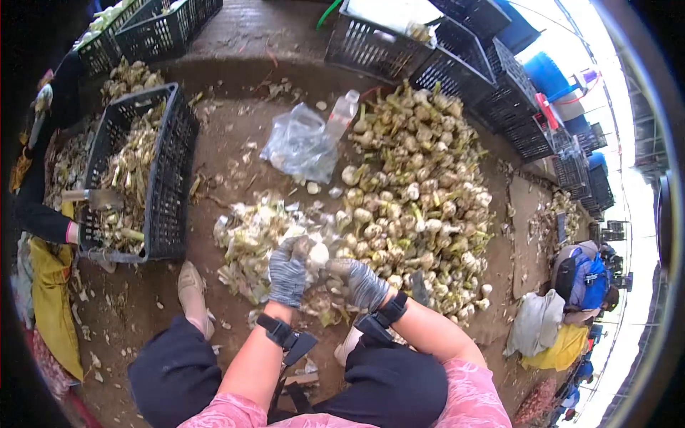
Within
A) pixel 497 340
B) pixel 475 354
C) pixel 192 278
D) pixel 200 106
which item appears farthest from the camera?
pixel 497 340

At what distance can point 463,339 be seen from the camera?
0.29 metres

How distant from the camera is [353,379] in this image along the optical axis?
0.967ft

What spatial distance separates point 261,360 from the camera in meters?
0.26

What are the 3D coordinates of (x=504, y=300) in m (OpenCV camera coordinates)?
(0.860, 0.391, 0.870)

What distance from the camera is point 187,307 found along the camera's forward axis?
44.1 centimetres

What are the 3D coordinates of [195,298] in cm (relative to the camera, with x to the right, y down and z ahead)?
(-37.9, 18.8, 45.8)

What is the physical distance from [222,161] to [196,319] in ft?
1.48

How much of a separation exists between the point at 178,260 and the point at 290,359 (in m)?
0.44

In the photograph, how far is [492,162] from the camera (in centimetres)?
90.0

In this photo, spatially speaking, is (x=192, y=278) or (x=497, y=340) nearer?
(x=192, y=278)

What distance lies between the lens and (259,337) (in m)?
0.28

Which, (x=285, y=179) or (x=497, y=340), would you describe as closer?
(x=285, y=179)

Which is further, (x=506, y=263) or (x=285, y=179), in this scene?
(x=506, y=263)

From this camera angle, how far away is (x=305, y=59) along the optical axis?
22.12 inches

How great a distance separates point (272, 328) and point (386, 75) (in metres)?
0.77

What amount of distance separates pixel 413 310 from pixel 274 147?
55.0cm

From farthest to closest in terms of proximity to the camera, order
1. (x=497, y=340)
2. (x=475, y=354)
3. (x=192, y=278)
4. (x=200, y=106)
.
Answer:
(x=497, y=340) > (x=200, y=106) > (x=192, y=278) > (x=475, y=354)

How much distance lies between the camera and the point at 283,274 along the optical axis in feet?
1.06

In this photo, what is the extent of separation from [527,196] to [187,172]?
5.536 feet

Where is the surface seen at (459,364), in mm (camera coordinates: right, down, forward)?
(188, 221, 260)

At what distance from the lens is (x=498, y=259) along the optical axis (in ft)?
2.86

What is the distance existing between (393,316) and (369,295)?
58 mm
